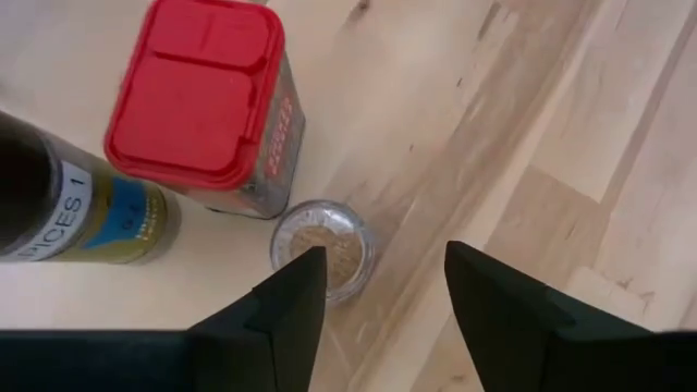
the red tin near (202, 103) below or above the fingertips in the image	above
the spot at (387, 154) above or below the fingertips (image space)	above
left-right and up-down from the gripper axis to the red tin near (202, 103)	0.06 m to the left, then 0.05 m up
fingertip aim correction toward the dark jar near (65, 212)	0.10 m to the left, then 0.01 m up
